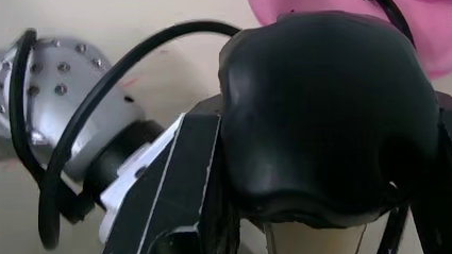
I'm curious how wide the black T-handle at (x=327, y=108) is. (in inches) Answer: about 1.5 inches
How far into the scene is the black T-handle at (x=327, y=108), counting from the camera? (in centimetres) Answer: about 6.7 centimetres
